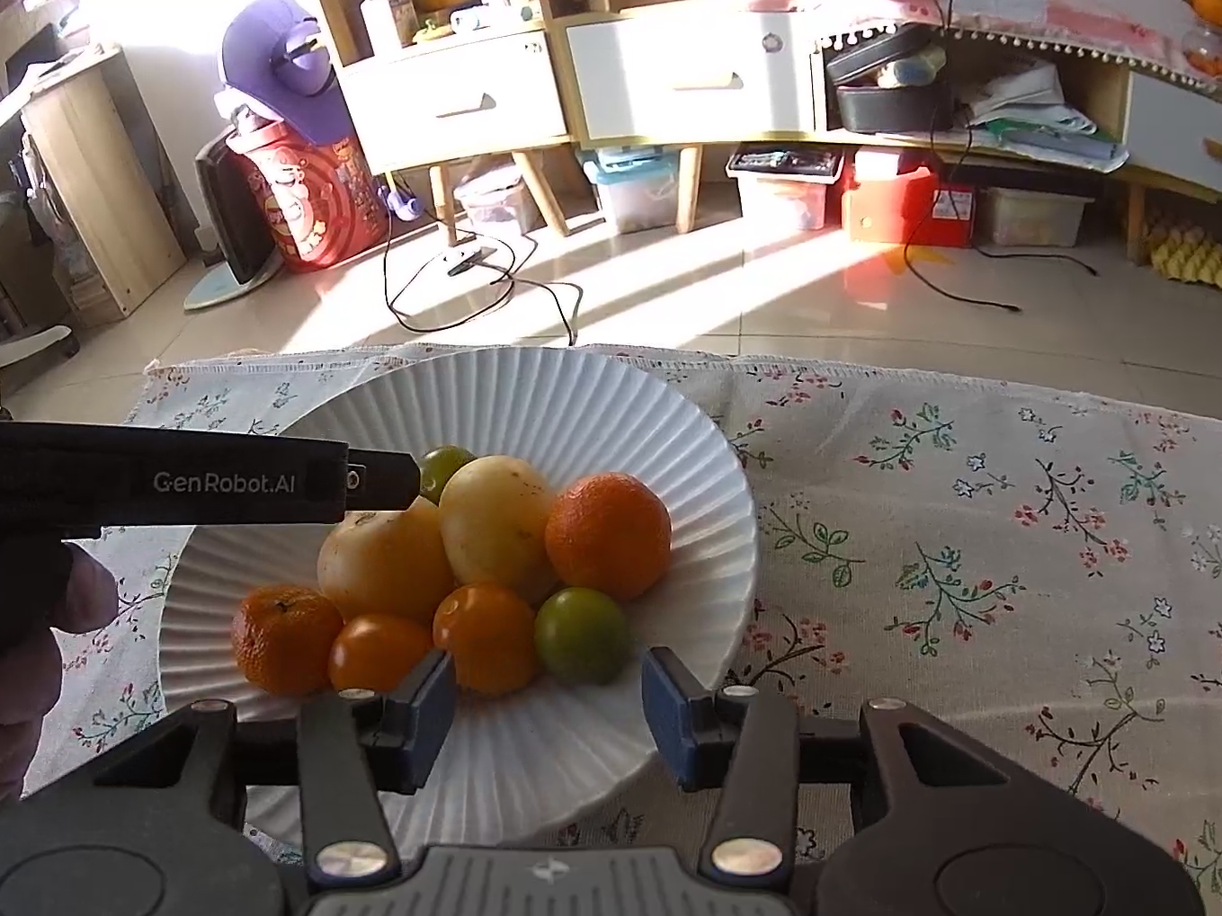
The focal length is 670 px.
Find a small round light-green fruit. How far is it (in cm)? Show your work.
Position in the image: (582, 635)
Edges: (535, 636), (633, 636)
Apparent size = 633 - 535 = 98 px
True size: about 2.7 cm
Depth = focal length * true size / apparent size = 670 * 2.7 / 98 = 18.5 cm
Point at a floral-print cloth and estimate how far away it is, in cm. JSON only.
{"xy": [1004, 528], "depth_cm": 21.4}
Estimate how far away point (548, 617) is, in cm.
18.4
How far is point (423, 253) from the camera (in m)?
1.22
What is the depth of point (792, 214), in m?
1.00
